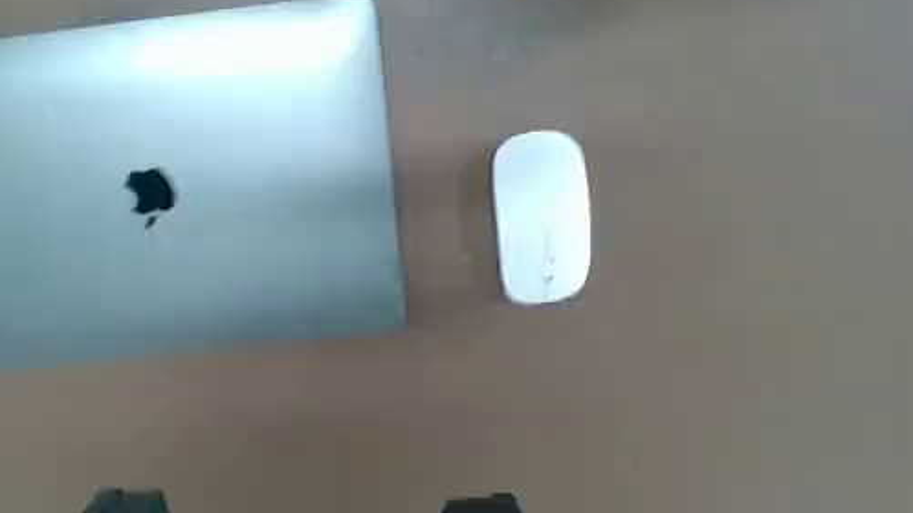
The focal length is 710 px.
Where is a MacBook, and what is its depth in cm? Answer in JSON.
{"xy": [149, 118], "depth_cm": 43.7}
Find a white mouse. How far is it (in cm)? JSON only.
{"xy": [539, 215], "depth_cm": 45.2}
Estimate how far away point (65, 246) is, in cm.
46.0
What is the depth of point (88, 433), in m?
0.506
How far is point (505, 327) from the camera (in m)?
0.486
